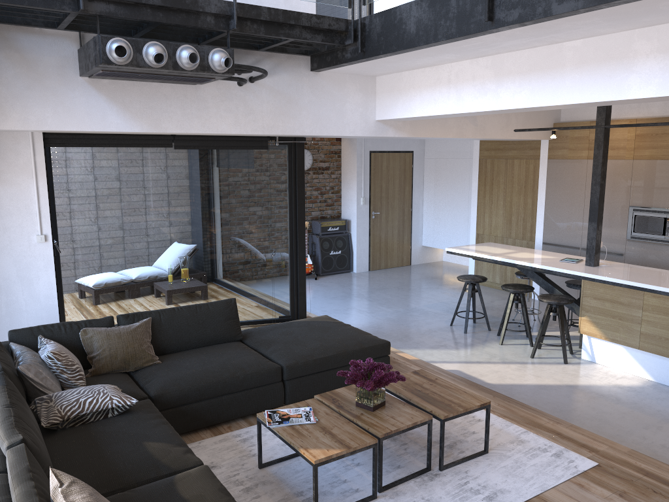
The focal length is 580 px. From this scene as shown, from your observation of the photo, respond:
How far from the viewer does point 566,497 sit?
318cm

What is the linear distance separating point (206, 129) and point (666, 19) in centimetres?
358

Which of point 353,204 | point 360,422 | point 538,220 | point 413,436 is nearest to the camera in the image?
point 360,422

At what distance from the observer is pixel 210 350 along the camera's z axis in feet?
14.7

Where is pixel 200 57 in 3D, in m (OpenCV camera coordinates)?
(-1.00, -1.51, 4.32)

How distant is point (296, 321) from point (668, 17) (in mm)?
3567

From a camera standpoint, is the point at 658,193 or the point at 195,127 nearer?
the point at 195,127

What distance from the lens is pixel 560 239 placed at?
26.0 feet

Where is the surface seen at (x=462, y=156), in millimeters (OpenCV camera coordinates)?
(2199, -1779, 9974)

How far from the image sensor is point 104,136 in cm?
510

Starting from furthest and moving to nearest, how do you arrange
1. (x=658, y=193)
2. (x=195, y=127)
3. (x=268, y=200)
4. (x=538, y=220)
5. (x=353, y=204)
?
(x=353, y=204) → (x=538, y=220) → (x=658, y=193) → (x=268, y=200) → (x=195, y=127)

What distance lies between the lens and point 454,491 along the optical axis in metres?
3.24

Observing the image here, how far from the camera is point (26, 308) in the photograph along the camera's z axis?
4925 millimetres

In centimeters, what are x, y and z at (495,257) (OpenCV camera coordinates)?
(184, -3, 662)

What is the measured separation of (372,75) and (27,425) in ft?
15.2

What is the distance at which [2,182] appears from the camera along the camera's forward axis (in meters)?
4.69

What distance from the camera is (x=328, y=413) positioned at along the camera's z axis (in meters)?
3.42

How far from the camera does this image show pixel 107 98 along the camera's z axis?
467cm

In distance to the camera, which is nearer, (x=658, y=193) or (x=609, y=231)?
(x=658, y=193)

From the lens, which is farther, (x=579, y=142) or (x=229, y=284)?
(x=579, y=142)

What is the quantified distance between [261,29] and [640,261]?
5259 mm

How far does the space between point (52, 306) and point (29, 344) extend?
119 centimetres

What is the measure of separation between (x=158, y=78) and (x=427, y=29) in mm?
2115
